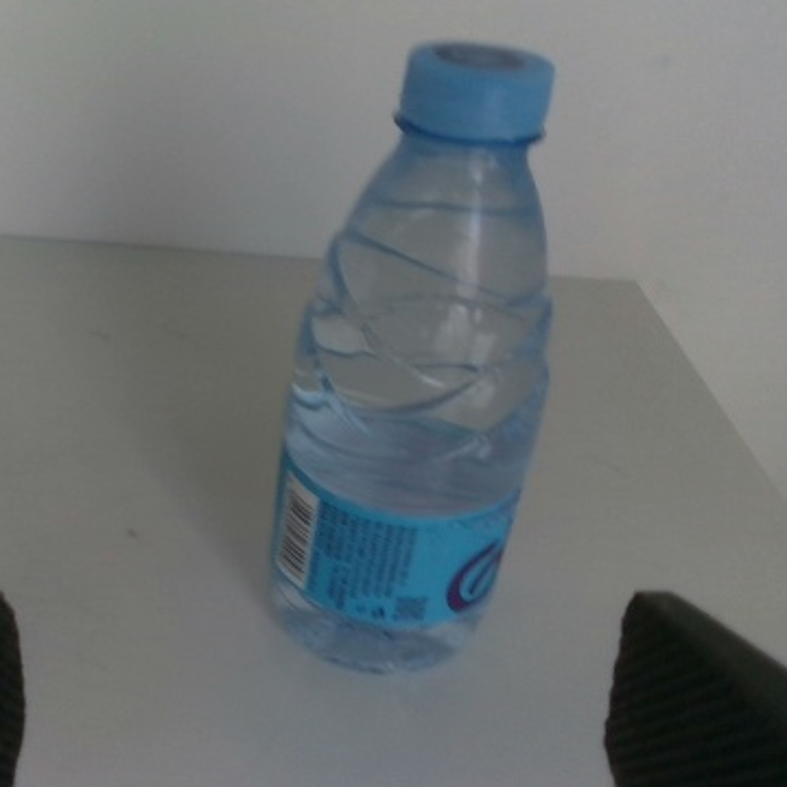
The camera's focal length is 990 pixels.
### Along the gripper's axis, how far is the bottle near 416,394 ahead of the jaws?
~4.2in.

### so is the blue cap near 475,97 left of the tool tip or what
No.

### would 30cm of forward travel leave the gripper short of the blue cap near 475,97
No.

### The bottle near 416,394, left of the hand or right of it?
Right.

